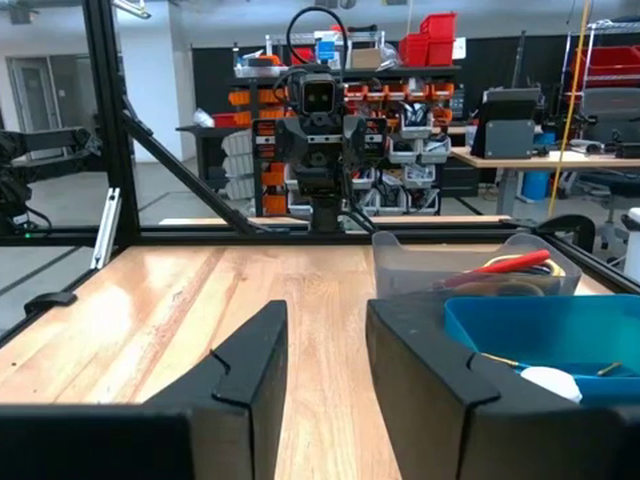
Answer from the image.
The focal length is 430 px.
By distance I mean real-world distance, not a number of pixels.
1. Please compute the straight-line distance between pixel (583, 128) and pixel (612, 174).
Around 16.8 in, point to point.
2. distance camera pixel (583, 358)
I'd estimate 16.9 in.
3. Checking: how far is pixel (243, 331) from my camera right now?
Depth: 3.3 in.
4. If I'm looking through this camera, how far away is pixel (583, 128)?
Depth: 106.5 in.
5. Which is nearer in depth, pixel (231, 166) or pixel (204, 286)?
pixel (204, 286)
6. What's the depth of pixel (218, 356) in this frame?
The camera is 2.8 in from pixel (218, 356).
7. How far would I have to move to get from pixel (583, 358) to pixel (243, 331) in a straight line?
My estimate is 17.5 in.
